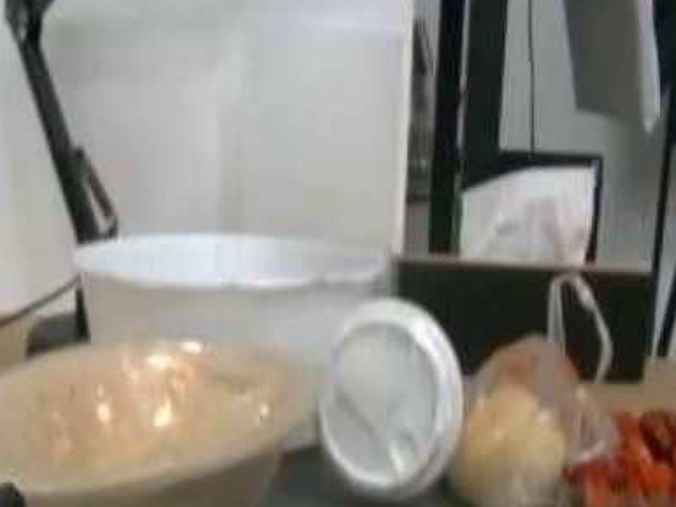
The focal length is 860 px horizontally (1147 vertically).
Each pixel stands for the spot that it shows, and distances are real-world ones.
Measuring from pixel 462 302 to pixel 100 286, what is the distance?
337mm

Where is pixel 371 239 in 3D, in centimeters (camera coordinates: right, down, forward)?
(3.2, -0.7, 80.6)

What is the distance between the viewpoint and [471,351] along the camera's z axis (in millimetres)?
741

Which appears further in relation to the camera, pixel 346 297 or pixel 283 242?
pixel 283 242

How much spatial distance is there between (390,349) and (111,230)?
32.7cm

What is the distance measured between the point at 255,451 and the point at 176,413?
12.1cm

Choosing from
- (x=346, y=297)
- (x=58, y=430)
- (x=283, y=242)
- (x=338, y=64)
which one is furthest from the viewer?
(x=338, y=64)

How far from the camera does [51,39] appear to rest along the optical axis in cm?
84.0

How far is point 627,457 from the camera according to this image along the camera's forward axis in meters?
0.445

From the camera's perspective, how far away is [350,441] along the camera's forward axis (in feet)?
1.523

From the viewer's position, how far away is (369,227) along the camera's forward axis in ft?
2.639

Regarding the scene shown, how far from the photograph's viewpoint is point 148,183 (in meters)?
0.849

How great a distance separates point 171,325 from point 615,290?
0.415 metres

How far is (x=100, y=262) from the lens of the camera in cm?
62.3

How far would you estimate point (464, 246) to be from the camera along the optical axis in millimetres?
792

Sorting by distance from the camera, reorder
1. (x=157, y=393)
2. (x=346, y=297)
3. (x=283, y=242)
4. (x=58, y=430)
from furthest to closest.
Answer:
(x=283, y=242), (x=346, y=297), (x=157, y=393), (x=58, y=430)

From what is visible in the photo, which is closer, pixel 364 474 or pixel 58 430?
pixel 58 430

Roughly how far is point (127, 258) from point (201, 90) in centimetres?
22.9

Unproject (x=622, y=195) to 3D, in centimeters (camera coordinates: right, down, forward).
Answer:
(88.9, -12.4, 274.7)

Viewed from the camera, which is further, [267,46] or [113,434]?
[267,46]

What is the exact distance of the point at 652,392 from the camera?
0.740 meters

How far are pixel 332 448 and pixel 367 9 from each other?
0.435 meters

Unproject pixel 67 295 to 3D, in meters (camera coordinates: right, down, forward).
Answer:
(-0.272, 0.034, 0.864)
